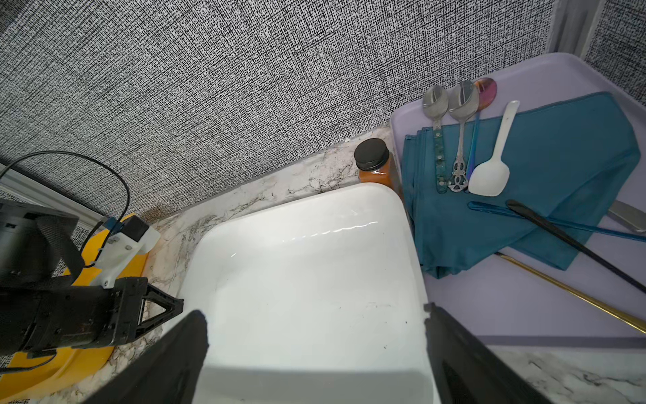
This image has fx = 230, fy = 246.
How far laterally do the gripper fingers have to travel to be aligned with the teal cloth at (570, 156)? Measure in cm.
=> right 30.3 centimeters
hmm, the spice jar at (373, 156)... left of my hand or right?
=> right
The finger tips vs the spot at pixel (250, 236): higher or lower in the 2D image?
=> lower
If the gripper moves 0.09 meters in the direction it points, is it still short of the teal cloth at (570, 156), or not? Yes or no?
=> yes
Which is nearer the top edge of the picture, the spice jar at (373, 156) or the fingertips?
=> the spice jar at (373, 156)
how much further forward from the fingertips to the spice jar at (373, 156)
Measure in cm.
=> ~21.5 centimeters
